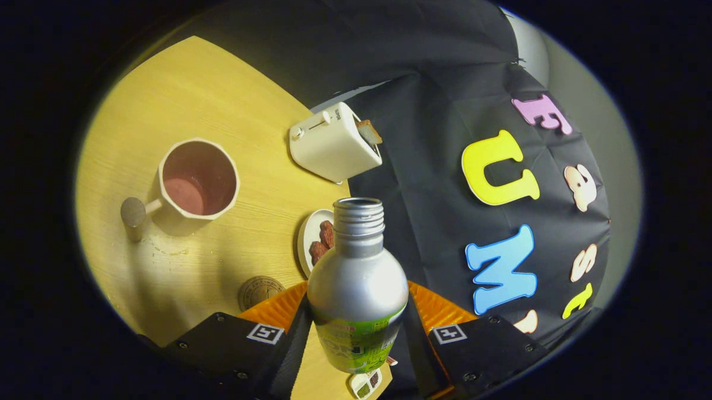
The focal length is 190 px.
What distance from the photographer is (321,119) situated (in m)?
0.382

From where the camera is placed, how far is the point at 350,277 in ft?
0.305

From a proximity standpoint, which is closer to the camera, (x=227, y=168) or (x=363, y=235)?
(x=363, y=235)

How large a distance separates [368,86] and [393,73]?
0.155m

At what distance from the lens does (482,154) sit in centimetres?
61.9

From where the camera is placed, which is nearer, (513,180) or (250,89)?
(250,89)

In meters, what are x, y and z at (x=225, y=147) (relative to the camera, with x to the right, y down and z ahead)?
(-0.226, -0.108, 0.269)

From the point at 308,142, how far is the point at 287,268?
0.295 meters

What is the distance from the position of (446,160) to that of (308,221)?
570mm

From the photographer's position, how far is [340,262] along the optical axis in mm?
99

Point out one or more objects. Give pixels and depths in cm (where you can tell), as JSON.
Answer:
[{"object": "white toaster", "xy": [333, 142], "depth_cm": 39.2}, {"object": "wooden table", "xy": [214, 93]}, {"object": "round brown coaster", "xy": [260, 292], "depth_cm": 21.6}, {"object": "small white plate", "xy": [310, 235], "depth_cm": 36.1}, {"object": "pale cup", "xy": [197, 185], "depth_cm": 17.6}, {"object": "silver metal bottle", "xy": [356, 283], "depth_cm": 9.1}]

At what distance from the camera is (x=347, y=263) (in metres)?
0.097

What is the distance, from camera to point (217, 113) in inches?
10.46

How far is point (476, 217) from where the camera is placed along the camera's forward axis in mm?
582

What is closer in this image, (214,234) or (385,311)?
(385,311)

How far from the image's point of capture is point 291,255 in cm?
31.1

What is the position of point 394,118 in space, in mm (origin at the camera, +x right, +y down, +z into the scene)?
(165, -417, 777)

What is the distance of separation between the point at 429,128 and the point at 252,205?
2.371 ft
